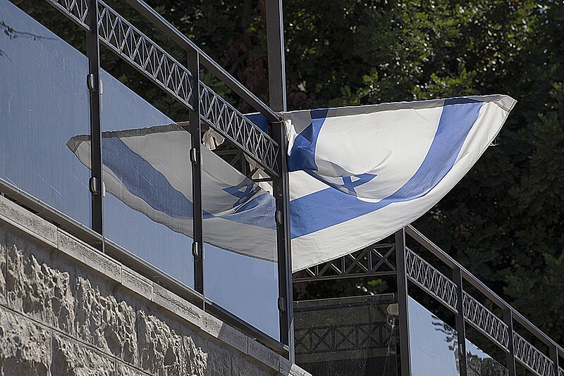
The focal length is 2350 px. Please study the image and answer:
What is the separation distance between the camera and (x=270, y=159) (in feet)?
44.5

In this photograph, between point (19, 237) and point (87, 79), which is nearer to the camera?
point (19, 237)

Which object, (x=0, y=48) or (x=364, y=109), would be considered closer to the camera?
(x=0, y=48)

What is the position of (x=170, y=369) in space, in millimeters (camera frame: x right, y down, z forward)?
(-476, 773, 10008)

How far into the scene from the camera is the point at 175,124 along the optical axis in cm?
1123

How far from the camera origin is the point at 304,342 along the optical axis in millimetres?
16969

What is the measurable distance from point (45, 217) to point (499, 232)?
87.0 feet

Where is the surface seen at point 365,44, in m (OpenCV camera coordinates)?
(1.22, -2.09, 34.28)

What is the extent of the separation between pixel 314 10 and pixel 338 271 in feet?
61.4

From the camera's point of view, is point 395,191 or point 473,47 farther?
point 473,47

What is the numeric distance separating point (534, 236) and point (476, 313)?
1458 centimetres

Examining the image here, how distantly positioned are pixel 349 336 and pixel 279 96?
2.52 meters

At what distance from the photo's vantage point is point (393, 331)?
54.7ft

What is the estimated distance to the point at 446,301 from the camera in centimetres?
1900

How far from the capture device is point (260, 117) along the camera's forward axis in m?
14.2

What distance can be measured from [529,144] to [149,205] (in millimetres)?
24201

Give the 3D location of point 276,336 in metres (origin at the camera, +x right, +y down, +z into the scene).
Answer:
(-0.03, 0.82, 12.88)

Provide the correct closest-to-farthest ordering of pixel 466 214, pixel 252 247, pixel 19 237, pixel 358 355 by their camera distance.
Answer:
pixel 19 237
pixel 252 247
pixel 358 355
pixel 466 214

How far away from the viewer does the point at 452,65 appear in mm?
36594

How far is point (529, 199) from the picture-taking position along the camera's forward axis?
33250 mm

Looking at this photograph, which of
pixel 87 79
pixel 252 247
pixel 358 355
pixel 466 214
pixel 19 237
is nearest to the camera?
pixel 19 237

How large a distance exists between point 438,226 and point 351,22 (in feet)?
11.7

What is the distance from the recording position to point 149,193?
1029 centimetres
